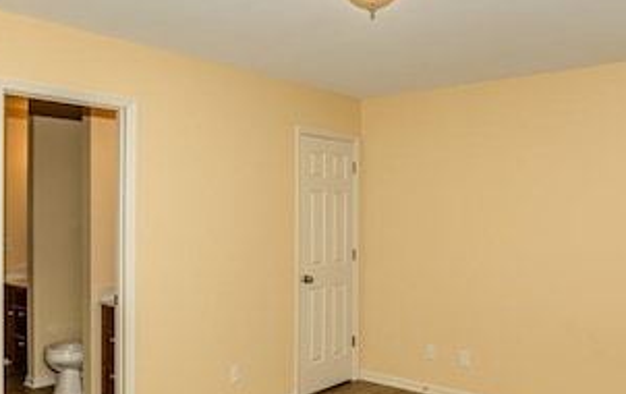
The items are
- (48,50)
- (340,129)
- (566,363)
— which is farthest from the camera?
(340,129)

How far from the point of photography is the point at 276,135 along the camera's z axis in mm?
4538

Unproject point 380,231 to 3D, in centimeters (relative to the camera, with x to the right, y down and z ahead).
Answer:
(56, 30, 529)

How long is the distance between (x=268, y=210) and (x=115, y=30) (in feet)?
5.61

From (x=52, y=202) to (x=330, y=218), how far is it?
2.28m

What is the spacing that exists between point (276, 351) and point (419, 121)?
85.4 inches

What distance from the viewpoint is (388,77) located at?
4.55m

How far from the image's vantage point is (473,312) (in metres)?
4.74

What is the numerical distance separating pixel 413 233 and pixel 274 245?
1255mm

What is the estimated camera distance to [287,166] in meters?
4.62

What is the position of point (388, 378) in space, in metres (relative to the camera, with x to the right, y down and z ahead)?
(0.63, 1.54, 5.17)

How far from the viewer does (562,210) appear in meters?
4.37

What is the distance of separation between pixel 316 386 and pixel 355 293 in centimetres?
90

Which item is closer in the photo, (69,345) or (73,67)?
(73,67)

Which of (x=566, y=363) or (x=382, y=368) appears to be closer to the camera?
(x=566, y=363)

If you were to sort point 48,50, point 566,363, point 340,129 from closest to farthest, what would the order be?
point 48,50
point 566,363
point 340,129

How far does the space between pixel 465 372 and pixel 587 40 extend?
8.30 ft

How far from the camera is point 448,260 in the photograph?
489 cm

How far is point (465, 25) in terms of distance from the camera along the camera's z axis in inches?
130

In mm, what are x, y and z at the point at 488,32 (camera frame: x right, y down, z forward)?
(928, -876, 3426)

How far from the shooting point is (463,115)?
191 inches

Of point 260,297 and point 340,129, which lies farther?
point 340,129

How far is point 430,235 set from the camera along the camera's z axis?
16.4 ft
